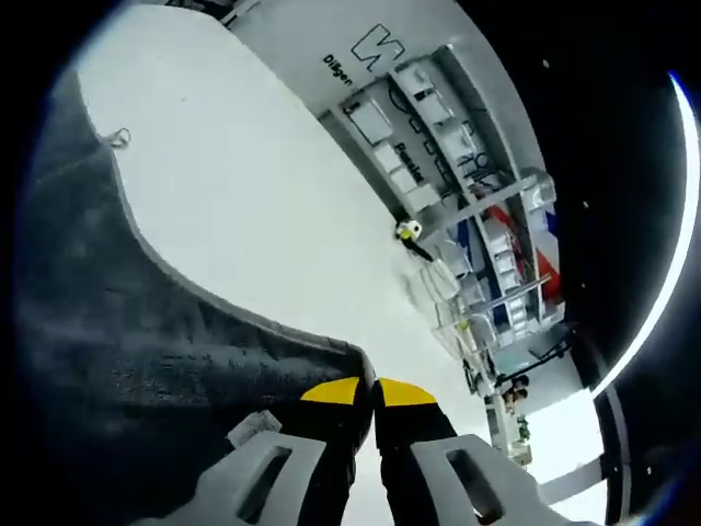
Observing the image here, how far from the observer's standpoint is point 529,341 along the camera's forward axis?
368.7 cm

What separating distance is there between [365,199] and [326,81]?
2.068m

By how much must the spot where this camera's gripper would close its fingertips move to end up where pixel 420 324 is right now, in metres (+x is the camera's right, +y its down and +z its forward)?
(0.145, 0.088, 0.501)

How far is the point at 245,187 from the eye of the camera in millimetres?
268

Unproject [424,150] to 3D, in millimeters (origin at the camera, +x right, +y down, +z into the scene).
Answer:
(654, -1344, 2222)

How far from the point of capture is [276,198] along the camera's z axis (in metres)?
0.318

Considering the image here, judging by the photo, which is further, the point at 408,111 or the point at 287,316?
the point at 408,111

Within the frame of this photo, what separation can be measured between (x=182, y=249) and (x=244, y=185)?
14.4 cm

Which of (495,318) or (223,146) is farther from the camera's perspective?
(495,318)

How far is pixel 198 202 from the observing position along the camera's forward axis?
0.193 m

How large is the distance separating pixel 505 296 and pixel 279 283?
318.8 cm

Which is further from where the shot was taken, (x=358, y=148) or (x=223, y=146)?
(x=358, y=148)

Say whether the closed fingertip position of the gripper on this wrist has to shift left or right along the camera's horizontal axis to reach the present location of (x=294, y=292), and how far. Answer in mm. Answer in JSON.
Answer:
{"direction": "left", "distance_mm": 97}

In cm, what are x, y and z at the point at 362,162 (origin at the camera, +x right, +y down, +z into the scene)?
(-2.6, -120.4, 231.8)

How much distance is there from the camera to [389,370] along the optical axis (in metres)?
0.375

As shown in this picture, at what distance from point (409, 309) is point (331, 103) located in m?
2.329

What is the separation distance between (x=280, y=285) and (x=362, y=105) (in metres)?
2.059

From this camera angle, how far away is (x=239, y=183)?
25.9cm

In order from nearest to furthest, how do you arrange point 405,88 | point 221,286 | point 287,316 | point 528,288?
point 221,286 → point 287,316 → point 405,88 → point 528,288

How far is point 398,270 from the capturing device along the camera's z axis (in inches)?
26.45

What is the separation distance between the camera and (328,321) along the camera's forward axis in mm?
303

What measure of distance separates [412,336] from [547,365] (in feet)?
19.409

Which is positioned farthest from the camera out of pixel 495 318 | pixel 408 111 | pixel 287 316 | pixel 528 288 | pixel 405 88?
pixel 495 318

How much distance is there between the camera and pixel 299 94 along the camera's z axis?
1.845m

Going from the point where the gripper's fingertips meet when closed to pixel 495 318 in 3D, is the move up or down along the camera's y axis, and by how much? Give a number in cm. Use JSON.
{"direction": "down", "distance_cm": 80.1}

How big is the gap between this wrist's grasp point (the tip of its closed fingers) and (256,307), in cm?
14.9

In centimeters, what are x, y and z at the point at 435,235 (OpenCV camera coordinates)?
(64.4, -35.1, 202.2)
